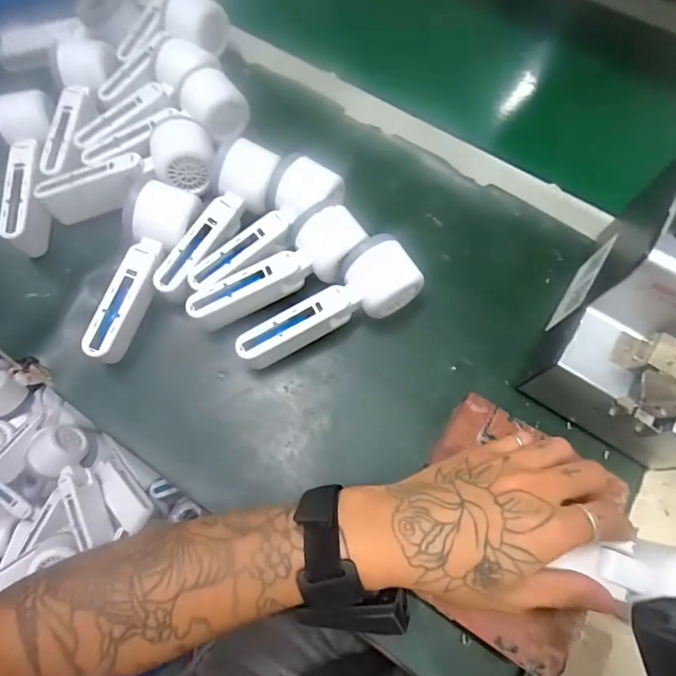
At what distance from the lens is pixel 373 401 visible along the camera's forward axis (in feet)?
1.232

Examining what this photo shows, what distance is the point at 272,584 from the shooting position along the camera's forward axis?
249 millimetres

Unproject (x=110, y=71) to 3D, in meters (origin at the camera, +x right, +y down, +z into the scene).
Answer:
(-0.231, -0.270, 0.446)

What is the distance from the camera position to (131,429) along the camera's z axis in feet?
1.194

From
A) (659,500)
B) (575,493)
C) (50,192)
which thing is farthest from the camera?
(50,192)

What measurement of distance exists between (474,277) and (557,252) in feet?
0.276

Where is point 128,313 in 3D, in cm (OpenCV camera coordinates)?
(-17.4, -2.1, 36.5)

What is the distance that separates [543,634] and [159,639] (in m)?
0.237

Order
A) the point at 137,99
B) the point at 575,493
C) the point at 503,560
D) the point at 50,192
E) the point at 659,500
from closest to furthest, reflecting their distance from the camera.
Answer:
the point at 503,560 < the point at 575,493 < the point at 659,500 < the point at 50,192 < the point at 137,99

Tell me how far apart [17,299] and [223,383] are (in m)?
0.201

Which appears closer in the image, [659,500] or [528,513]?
[528,513]

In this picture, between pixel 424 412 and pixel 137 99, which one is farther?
pixel 137 99

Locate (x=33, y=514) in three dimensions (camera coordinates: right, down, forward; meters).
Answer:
(-0.425, 0.247, 0.614)

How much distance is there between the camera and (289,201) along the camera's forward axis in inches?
15.71

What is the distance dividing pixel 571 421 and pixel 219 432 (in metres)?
0.295

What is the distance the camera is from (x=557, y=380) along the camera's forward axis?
1.234ft

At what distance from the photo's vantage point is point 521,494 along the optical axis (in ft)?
0.827

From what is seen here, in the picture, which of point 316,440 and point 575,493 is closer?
point 575,493

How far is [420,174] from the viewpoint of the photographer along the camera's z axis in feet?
1.455

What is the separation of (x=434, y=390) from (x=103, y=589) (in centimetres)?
27.0

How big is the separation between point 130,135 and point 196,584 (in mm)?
393

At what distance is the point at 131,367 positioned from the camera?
38.6 centimetres

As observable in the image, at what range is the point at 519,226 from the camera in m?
0.427
